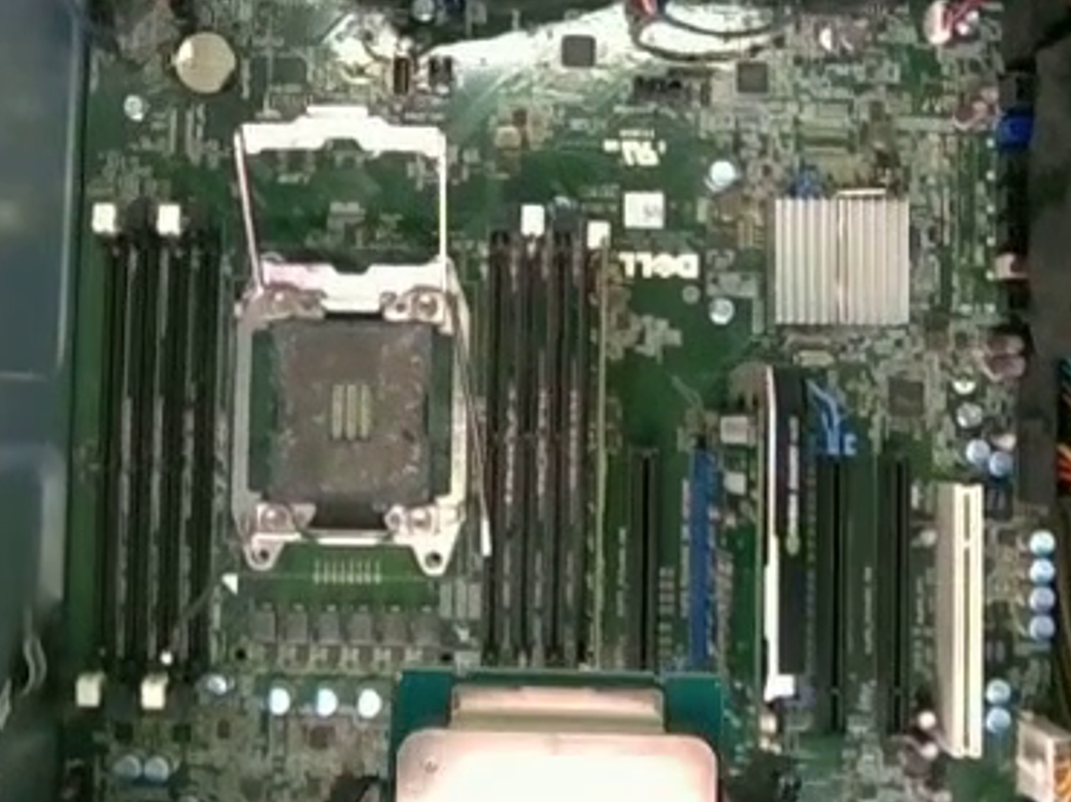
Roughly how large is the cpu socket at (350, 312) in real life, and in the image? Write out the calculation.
Real span ≈ 13.9 cm
Edge pixels: (350, 108), (350, 545)
Apparent span = 545 - 108 = 437 px
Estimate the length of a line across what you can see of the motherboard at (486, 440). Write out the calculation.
Real span ≈ 30.3 cm
Edge pixels: (76, 440), (1014, 440)
Apparent span = 1014 - 76 = 938 px
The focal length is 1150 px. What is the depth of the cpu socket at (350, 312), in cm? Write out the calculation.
Distance = focal length · real span / apparent span = 1150 · 13.9 / 437 = 36.6 cm
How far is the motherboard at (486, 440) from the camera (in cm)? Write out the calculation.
Distance = focal length · real span / apparent span = 1150 · 30.3 / 938 = 37.1 cm
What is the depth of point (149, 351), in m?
0.373
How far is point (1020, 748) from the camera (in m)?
0.367
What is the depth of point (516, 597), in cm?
37.0
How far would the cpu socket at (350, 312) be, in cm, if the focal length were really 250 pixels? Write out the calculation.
Distance = focal length · real span / apparent span = 250 · 13.9 / 437 = 8.0 cm
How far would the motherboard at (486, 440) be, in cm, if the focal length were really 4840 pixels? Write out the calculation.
Distance = focal length · real span / apparent span = 4840 · 30.3 / 938 = 156.3 cm
